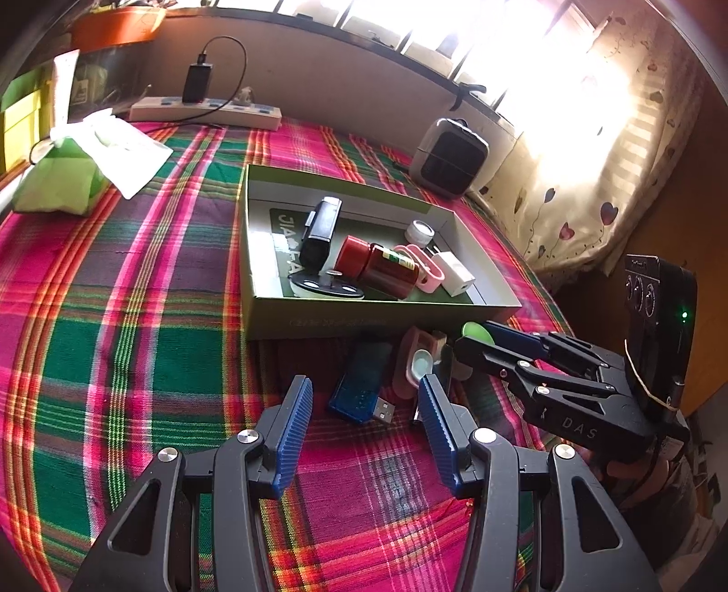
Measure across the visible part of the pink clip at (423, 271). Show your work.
Actual size ~ 4.8 cm
Opposite edges: (402, 245), (436, 287)
Size in pixels = sqrt((436 - 402)**2 + (287 - 245)**2) = 54 px
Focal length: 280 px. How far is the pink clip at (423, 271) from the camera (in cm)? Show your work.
Depth = focal length * actual size / size in pixels = 280 * 4.8 / 54 = 24.9 cm
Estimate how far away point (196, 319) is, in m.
0.137
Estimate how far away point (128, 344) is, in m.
0.108
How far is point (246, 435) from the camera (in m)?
0.076
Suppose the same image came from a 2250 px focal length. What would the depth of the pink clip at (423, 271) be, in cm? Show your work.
Depth = focal length * actual size / size in pixels = 2250 * 4.8 / 54 = 200.0 cm
